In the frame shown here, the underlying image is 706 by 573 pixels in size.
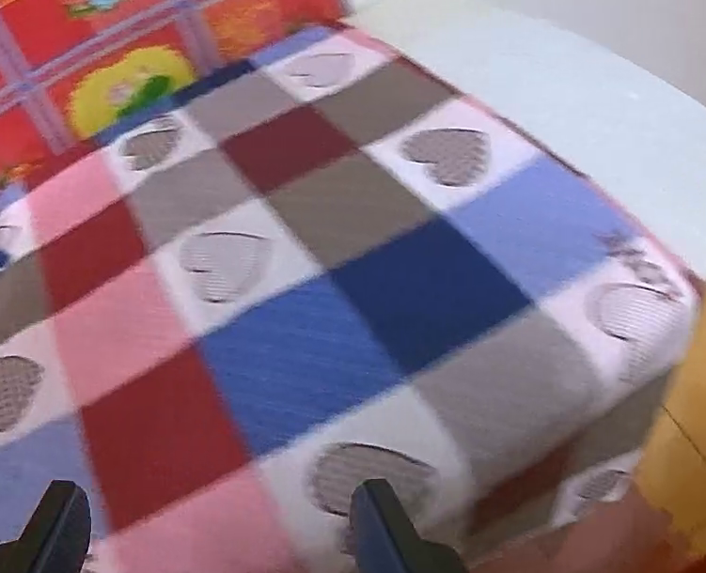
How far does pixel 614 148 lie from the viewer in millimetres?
319

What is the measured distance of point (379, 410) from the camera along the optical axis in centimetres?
23.6

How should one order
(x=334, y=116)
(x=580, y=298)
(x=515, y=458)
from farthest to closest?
(x=334, y=116)
(x=580, y=298)
(x=515, y=458)

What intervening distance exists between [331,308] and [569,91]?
0.767ft

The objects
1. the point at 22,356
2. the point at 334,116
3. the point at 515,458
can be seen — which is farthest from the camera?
the point at 334,116

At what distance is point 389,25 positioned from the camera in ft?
1.518

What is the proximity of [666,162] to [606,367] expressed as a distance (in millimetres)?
151

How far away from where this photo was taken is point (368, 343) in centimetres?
26.0

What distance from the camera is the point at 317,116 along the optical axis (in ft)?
1.274

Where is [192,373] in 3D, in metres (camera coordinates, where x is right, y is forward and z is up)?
(-0.076, 0.265, -0.041)

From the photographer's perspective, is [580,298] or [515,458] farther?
[580,298]

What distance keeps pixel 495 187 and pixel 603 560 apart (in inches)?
31.01

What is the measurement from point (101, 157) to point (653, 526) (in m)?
0.974

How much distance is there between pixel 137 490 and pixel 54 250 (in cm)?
20.4

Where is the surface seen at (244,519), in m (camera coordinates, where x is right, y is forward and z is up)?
(-0.041, 0.214, -0.093)

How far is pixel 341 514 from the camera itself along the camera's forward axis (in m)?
0.210

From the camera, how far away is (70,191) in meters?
0.396

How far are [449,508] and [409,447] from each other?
3.1 centimetres

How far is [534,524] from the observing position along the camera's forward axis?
0.308 m

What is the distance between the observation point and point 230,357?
10.53 inches

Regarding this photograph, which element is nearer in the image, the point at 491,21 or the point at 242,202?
the point at 242,202

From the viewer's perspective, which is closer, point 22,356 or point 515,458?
point 515,458

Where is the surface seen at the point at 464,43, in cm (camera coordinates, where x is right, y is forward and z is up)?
(9.5, 42.3, 18.9)
